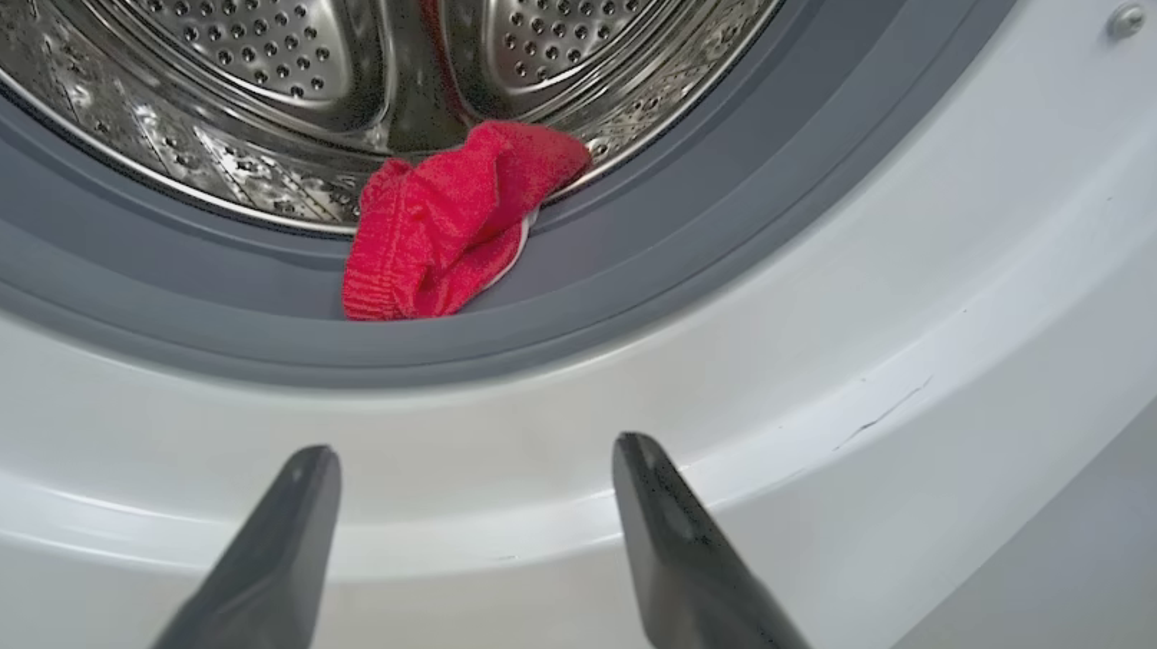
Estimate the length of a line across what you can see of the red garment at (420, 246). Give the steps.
Actual size ≈ 7.9 cm
Edges: (364, 319), (517, 122)
Apparent size = √((517 − 364)² + (319 − 122)²) = 249 px
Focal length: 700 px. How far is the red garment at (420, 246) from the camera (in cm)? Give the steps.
Distance from the camera = focal length × actual size ÷ apparent size = 700 × 7.9 ÷ 249 = 22.2 cm
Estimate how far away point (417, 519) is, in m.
0.250
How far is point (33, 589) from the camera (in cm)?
22.9
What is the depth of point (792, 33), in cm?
18.5
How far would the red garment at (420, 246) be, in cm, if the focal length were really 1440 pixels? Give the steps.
Distance from the camera = focal length × actual size ÷ apparent size = 1440 × 7.9 ÷ 249 = 45.7 cm
